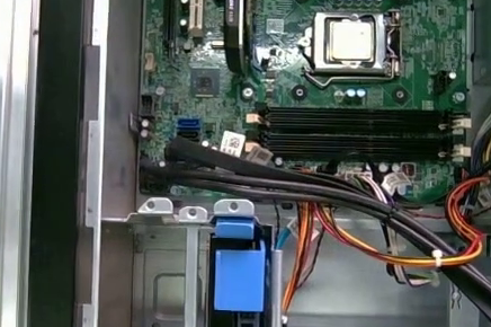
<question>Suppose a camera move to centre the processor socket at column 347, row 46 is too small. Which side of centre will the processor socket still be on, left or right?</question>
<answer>Right.</answer>
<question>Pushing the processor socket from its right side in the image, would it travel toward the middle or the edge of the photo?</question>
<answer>The middle.</answer>
